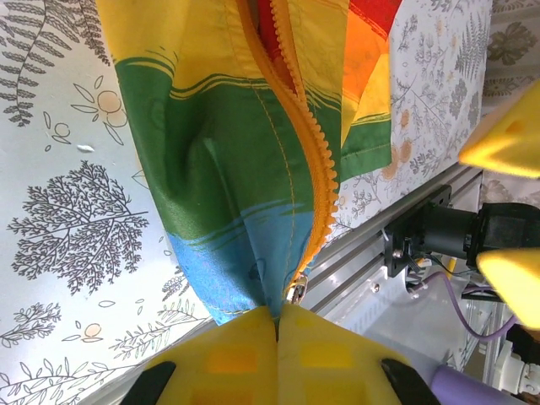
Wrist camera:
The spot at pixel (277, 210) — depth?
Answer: 93mm
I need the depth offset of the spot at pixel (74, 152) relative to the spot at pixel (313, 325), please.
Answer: 69mm
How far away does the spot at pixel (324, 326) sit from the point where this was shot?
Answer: 78mm
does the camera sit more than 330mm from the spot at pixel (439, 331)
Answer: yes
